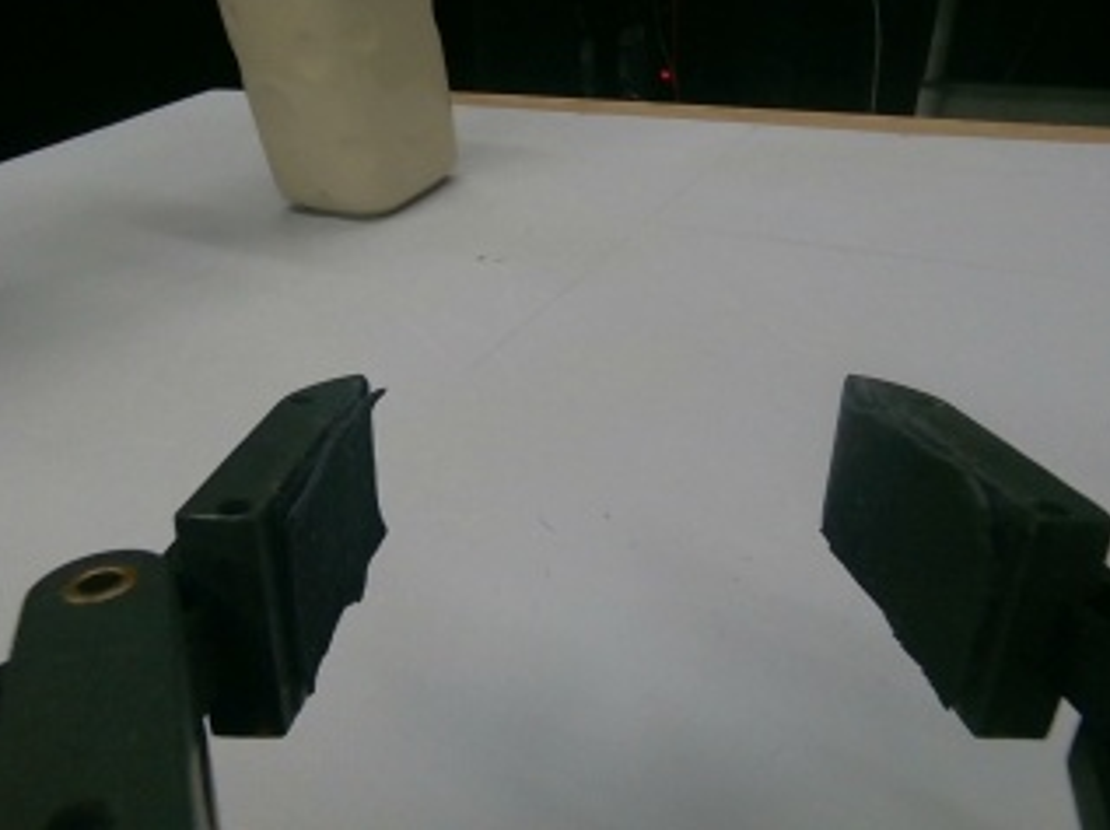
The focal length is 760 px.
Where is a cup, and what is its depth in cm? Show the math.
Position in the image: (344, 96)
Opposite edges: (254, 111), (447, 76)
Size in pixels = √((447 - 254)² + (111 - 76)²) = 196 px
True size ≈ 9.5 cm
Depth = focal length × true size / size in pixels = 760 × 9.5 / 196 = 36.8 cm
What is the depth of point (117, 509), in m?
0.22
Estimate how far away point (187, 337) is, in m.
0.30
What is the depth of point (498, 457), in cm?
22.1
